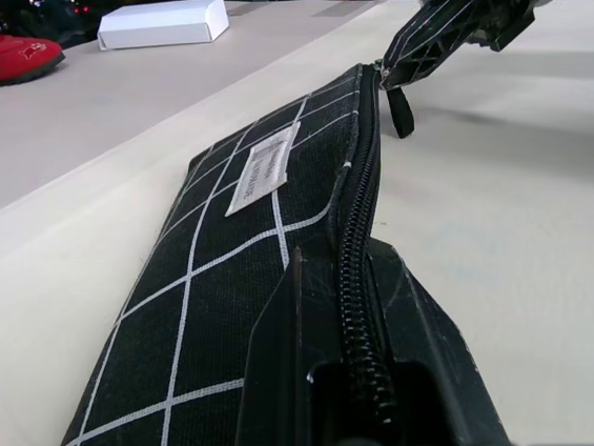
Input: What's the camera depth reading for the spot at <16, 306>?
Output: Roughly 20.2 cm
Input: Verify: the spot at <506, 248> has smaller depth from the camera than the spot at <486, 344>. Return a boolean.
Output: False
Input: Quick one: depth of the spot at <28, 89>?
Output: Roughly 50.7 cm
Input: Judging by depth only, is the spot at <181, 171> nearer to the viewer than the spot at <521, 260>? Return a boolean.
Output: False
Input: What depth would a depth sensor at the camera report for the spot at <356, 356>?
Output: Roughly 6.2 cm
